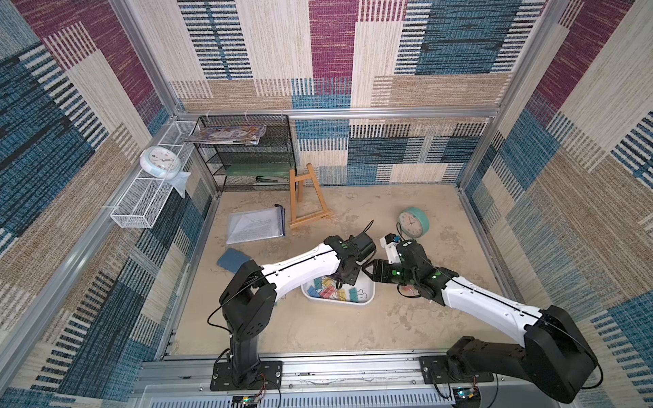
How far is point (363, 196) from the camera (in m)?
1.19
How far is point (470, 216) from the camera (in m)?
1.16
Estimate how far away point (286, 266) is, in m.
0.52
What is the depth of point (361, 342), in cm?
80.6
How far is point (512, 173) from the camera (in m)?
0.93
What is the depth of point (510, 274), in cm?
96.0
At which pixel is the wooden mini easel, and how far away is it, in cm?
(295, 221), 104.3 cm
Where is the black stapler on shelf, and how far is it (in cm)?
(260, 180), 112.7 cm
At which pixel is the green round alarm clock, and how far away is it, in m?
(414, 221), 0.990 m
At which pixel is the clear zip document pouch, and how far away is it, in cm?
(246, 226), 108.4 cm
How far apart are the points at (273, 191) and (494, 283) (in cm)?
96.9
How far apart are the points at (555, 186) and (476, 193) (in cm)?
40.8
